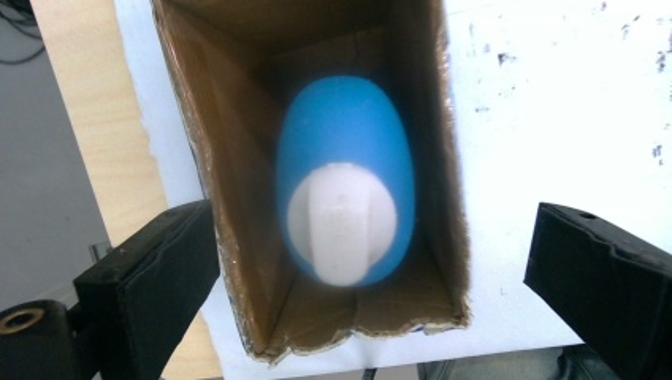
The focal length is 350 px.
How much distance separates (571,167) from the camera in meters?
0.277

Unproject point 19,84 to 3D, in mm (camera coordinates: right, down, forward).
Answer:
(-944, -316, 1020)

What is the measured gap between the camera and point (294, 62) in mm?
276

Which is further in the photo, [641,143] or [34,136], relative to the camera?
[34,136]

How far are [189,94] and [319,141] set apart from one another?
0.054 m

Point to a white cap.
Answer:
[341, 220]

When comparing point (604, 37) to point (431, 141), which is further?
point (604, 37)

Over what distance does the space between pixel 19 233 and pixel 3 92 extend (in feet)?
1.457

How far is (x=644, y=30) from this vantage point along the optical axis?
0.255 m

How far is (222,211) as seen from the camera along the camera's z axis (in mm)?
140

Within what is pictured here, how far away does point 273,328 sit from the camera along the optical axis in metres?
0.162

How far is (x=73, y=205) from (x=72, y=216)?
0.038 metres

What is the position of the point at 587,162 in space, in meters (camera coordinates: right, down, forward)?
(0.202, -0.023, 0.276)

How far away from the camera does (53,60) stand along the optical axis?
31.9cm

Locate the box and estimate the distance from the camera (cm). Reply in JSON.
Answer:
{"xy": [238, 159], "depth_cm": 16.5}

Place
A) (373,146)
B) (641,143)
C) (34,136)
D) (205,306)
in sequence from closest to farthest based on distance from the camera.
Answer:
(373,146)
(641,143)
(205,306)
(34,136)

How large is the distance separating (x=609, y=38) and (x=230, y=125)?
11.24 inches

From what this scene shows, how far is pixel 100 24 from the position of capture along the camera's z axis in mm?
305

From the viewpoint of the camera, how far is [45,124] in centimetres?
103.6
